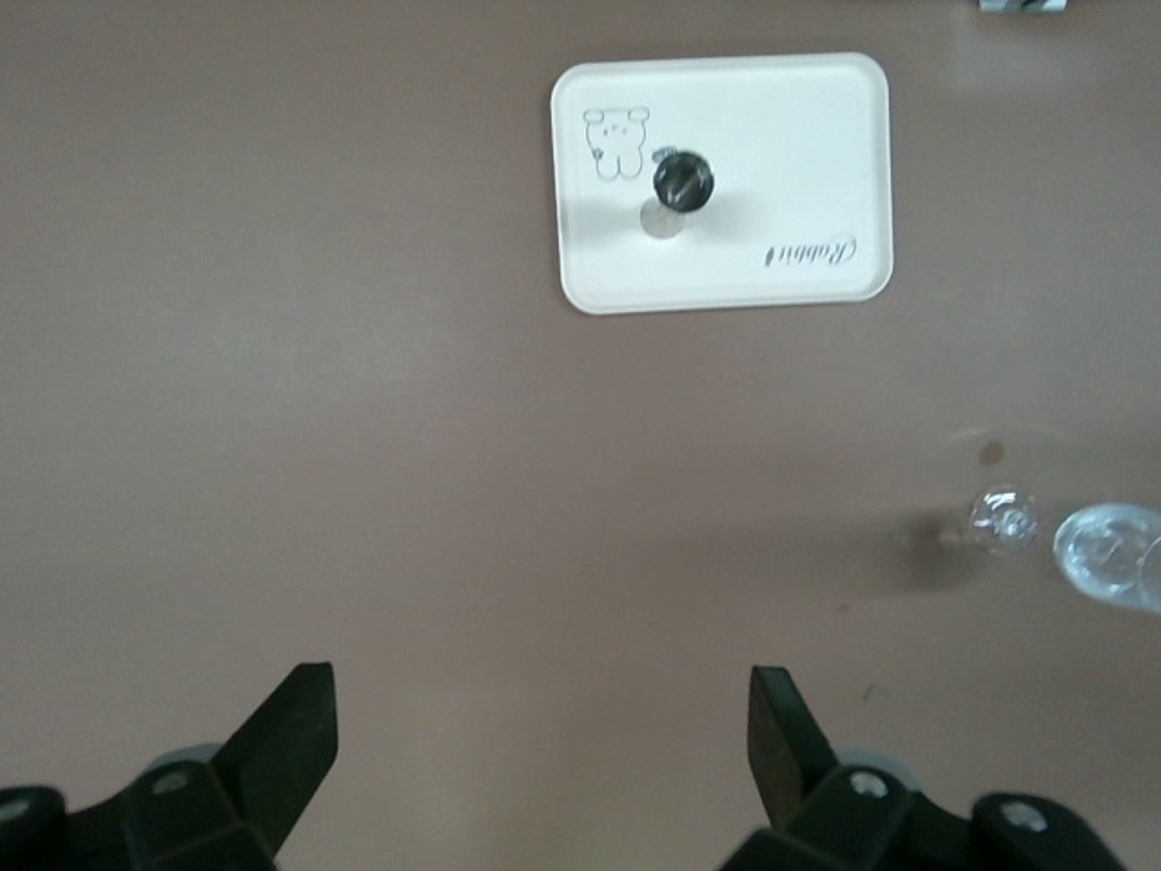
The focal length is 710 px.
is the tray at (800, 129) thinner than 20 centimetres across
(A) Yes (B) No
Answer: B
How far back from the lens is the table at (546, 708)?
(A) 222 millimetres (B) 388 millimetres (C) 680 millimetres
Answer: C
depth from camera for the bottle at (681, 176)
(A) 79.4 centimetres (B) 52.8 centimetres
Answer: B
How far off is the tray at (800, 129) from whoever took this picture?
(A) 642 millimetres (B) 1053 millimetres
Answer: A
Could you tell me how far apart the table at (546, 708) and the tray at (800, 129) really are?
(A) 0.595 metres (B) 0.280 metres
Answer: A
